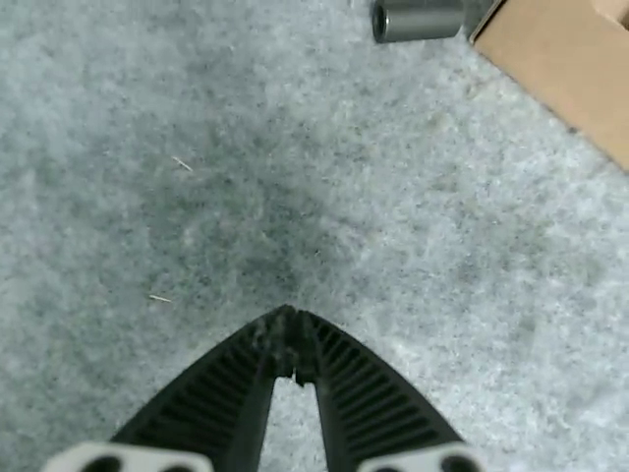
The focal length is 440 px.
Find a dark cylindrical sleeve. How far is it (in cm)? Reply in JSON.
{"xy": [418, 20], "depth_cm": 18.2}
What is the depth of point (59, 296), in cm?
14.6
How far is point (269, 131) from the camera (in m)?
0.173
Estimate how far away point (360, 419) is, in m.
0.089
